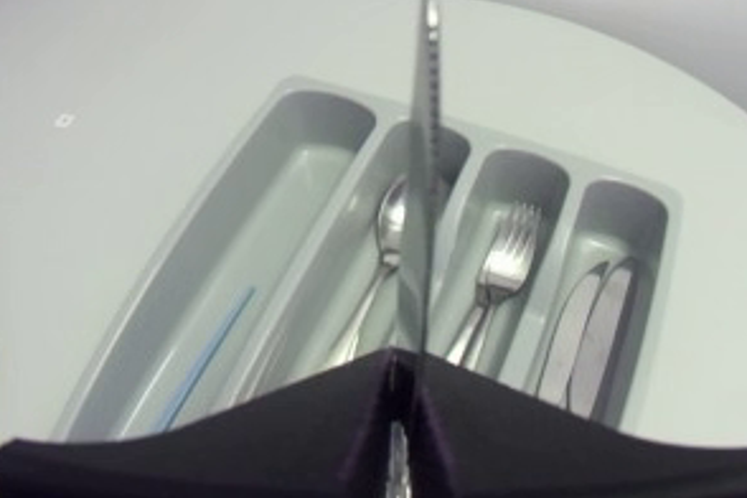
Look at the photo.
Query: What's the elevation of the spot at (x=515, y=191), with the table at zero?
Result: 3.1 centimetres.
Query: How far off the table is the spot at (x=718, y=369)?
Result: 0.0 centimetres.
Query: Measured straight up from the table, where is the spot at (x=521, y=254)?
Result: 1.7 centimetres.
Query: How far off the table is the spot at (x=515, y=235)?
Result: 2.0 centimetres.
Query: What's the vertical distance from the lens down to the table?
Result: 32.7 centimetres.
